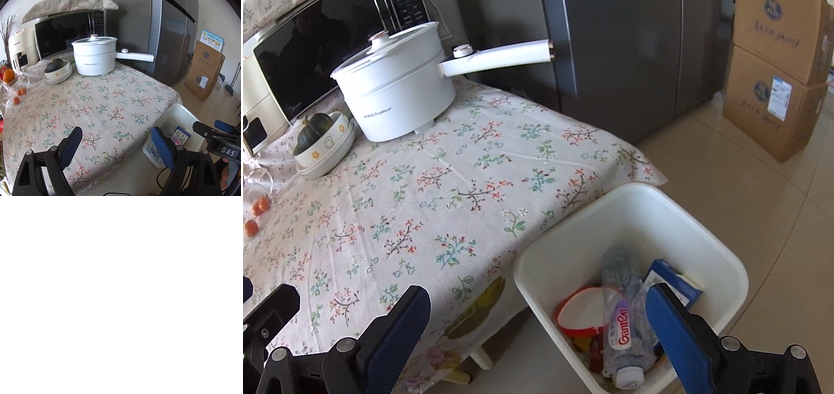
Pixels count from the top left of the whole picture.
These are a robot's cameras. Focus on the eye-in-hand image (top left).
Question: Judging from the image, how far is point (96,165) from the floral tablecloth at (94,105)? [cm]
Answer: about 20.1 cm

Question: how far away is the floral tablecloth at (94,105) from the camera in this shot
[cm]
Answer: about 33.3 cm

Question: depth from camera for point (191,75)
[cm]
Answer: about 93.3 cm

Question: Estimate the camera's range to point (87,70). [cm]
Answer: about 44.1 cm

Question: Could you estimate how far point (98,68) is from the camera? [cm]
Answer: about 44.3 cm

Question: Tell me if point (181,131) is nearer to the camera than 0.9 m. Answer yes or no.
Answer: yes

